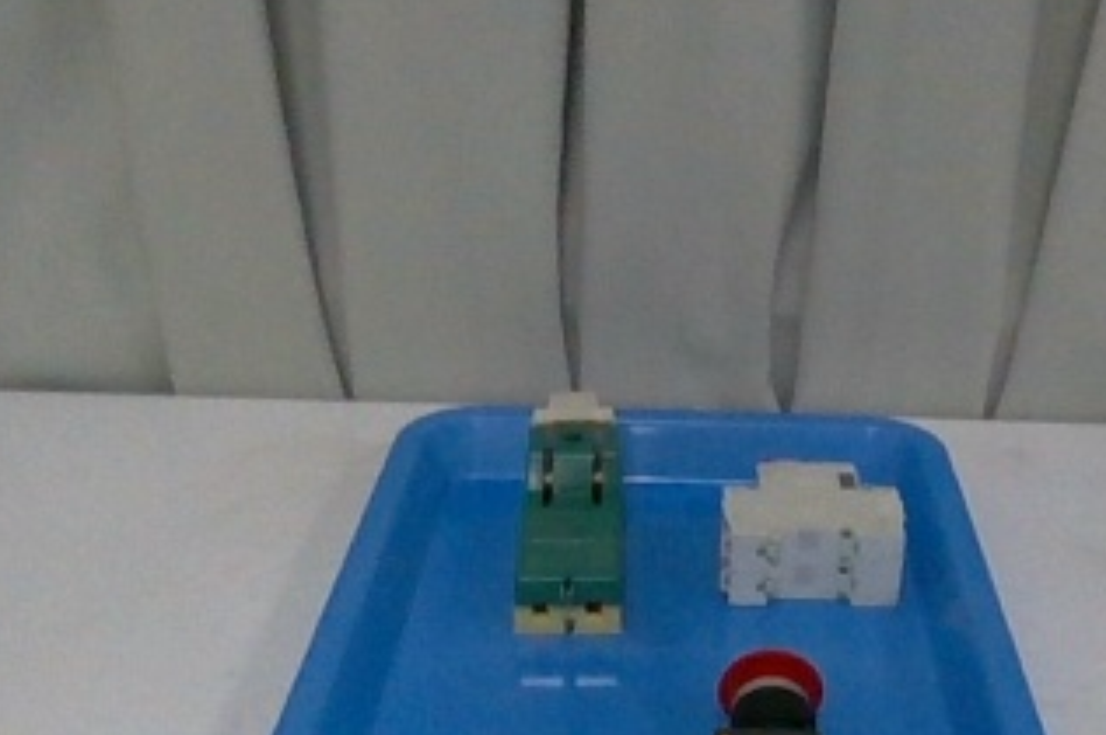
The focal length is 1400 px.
Operator: To slide the white component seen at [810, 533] to the nearest side edge of the photo, which way should it move, right or left?
Robot: right
Operator: To close the gap between the white component and the green terminal block seen at [568, 586] by moving only the green terminal block seen at [568, 586], which way should the arm slide it in the image, left or right?
Robot: right
